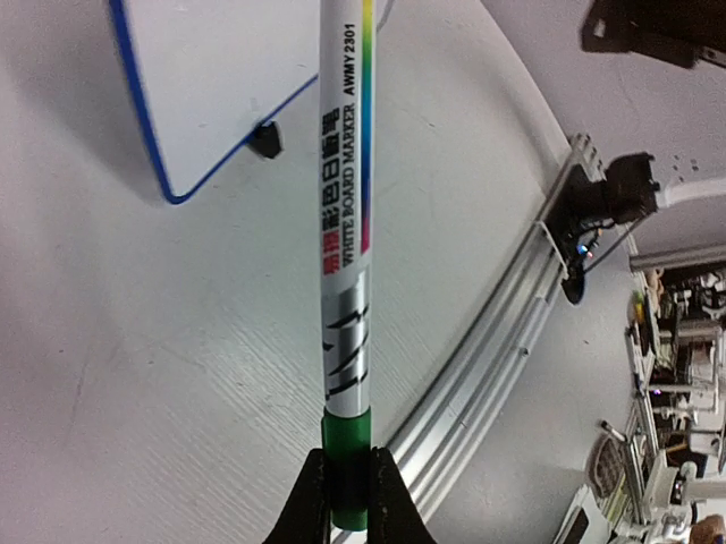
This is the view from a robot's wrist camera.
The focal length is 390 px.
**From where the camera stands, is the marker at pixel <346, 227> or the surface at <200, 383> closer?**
The marker at pixel <346, 227>, it seems.

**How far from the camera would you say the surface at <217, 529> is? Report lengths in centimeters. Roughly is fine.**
Depth: 23 centimeters.

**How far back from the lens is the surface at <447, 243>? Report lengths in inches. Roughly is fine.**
Maybe 15 inches.

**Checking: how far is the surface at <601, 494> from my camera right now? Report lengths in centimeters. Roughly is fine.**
That's 53 centimeters.

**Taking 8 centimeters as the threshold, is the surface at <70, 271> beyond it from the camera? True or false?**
True.

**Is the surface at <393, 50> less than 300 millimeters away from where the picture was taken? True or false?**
False.

